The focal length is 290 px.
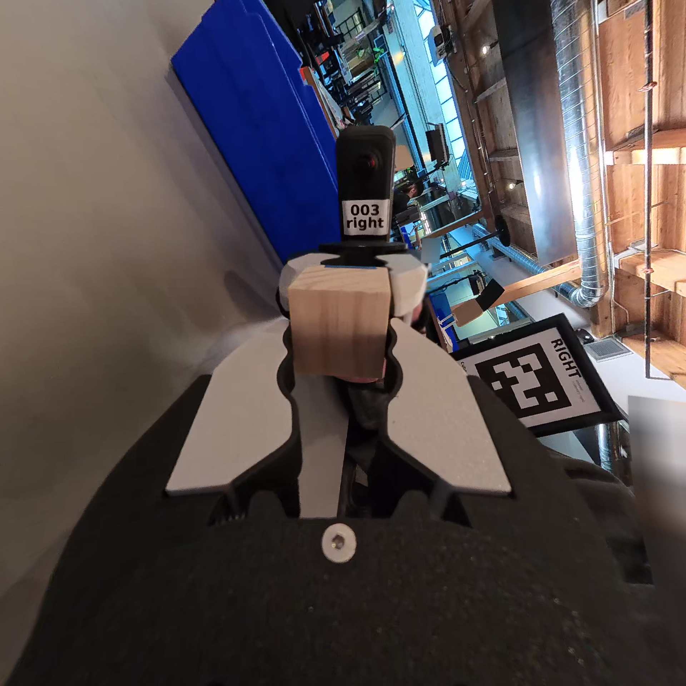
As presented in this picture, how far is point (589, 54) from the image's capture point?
2540 millimetres

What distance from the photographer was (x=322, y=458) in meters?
0.298

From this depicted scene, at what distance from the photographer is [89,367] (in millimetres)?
137

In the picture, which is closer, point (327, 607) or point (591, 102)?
point (327, 607)

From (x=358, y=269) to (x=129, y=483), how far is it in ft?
0.348

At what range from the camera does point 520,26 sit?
9.430 ft

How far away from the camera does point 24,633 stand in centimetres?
9.4

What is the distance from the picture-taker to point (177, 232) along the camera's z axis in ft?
0.727

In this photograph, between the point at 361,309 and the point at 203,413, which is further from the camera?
the point at 361,309

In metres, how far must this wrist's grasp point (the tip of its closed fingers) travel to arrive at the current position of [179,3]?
0.506

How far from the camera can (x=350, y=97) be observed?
12.073 ft

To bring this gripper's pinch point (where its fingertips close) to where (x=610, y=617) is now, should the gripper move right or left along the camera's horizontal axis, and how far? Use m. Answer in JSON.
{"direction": "right", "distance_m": 0.042}

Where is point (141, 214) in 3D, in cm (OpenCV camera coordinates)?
(-13.7, -8.7, 19.6)

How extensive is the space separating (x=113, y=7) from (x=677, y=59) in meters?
4.330

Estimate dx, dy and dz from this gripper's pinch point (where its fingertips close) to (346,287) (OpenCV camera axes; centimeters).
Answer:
(0.2, -1.2, -3.4)

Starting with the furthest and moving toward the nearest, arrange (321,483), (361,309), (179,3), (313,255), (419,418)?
(179,3), (321,483), (313,255), (361,309), (419,418)

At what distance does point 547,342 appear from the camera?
67.2 cm

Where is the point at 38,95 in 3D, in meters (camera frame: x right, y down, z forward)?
(-0.169, -0.137, 0.160)

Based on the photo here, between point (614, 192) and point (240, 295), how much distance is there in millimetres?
4828

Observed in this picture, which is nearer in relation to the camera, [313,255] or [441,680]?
[441,680]

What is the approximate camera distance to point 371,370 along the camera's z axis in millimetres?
123

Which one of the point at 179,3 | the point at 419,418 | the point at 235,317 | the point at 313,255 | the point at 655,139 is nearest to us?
the point at 419,418

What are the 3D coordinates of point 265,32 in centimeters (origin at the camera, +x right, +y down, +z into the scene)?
(-7.0, -27.9, 25.8)

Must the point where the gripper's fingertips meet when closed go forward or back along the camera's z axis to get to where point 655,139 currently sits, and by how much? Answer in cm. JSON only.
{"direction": "forward", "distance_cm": 256.7}

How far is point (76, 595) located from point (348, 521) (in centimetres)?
4.5

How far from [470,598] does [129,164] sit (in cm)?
28.2

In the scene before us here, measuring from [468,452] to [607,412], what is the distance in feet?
2.464
